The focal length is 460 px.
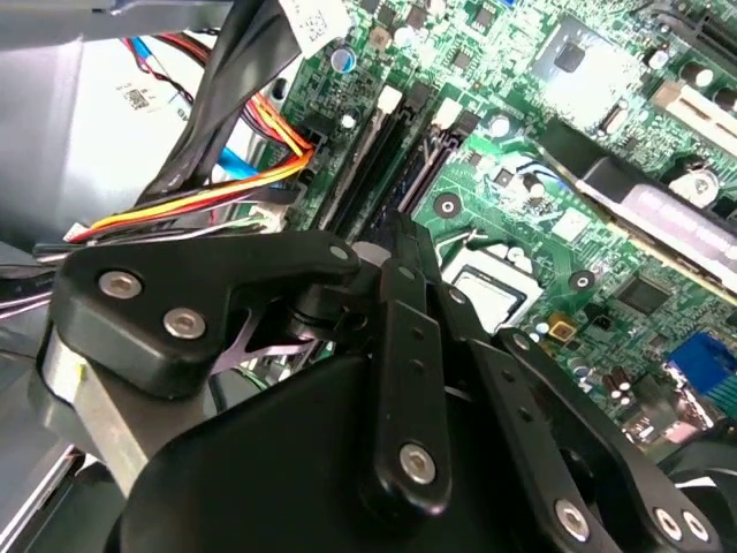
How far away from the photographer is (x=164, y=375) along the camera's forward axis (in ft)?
0.229

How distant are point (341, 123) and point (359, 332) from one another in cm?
9.3

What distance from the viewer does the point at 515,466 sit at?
74 mm

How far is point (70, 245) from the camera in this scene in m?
0.155

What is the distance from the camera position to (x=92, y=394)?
0.073 metres

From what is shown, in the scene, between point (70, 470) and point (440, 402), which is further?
point (70, 470)

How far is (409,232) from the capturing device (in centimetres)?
16.1

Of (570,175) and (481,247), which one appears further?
(481,247)

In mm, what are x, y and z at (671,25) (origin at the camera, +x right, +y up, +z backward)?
(104, 84, -153)

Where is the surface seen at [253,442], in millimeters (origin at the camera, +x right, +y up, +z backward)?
(-16, -24, -64)

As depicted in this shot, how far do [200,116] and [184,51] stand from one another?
0.064ft

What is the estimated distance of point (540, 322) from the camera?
0.222 metres

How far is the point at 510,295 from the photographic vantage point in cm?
21.5

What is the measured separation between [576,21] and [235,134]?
0.457ft

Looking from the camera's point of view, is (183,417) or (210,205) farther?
(210,205)

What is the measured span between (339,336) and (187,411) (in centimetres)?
4.7

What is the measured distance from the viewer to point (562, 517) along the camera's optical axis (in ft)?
0.216
